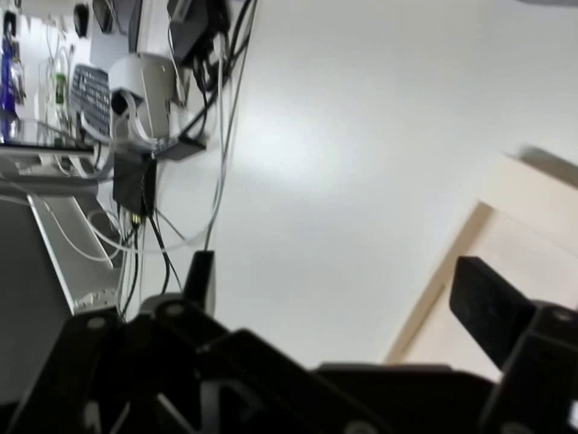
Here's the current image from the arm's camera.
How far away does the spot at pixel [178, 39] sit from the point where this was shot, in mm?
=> 690
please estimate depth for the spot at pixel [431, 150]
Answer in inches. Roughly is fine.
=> 16
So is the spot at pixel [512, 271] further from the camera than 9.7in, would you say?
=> yes
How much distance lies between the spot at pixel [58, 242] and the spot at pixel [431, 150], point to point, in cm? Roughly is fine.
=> 116
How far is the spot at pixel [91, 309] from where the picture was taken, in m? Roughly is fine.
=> 1.02
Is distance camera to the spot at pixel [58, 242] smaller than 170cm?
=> yes
